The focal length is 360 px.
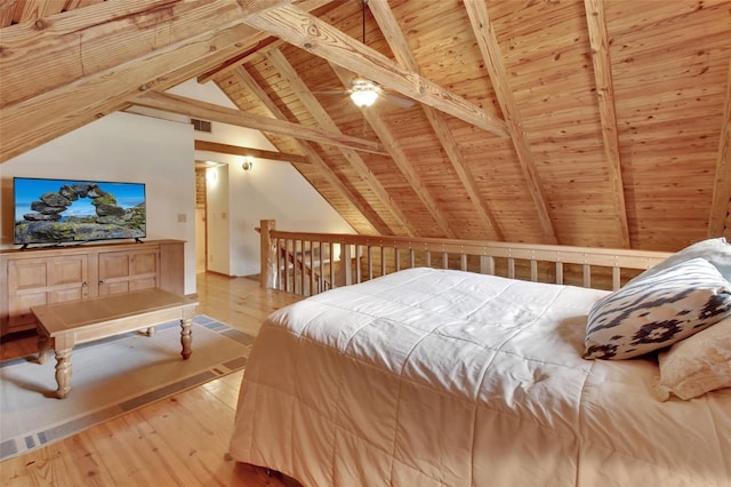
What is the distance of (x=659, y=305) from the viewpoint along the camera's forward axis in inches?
39.4

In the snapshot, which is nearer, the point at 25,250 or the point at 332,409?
the point at 332,409

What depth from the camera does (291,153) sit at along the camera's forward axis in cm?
652

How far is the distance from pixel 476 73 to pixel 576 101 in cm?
100

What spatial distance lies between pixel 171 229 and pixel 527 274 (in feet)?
18.1

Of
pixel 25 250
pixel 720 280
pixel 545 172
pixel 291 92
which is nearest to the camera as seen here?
pixel 720 280

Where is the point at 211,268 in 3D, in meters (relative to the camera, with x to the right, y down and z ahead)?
(-2.89, 0.46, 6.80)

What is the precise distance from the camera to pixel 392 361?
1157 mm

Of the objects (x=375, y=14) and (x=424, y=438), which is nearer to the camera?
(x=424, y=438)

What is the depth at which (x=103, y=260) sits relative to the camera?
3.68 m

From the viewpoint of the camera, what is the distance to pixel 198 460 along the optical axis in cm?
171

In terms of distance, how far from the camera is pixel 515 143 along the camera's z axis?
4.14 metres

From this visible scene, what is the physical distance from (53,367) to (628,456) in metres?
3.55

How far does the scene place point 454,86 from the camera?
4035mm

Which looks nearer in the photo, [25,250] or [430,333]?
[430,333]

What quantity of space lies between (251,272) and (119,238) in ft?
9.05

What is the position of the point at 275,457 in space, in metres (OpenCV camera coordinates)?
(-0.36, 0.86, 1.46)

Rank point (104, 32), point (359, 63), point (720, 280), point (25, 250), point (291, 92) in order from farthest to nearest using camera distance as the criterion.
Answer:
1. point (291, 92)
2. point (25, 250)
3. point (359, 63)
4. point (720, 280)
5. point (104, 32)

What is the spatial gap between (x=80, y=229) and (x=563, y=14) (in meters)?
4.93

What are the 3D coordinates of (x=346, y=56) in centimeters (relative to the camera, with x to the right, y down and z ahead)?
(-13, -130, 252)

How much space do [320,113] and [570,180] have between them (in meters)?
3.46

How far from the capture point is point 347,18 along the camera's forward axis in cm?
384

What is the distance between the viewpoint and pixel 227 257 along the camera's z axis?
6367 millimetres
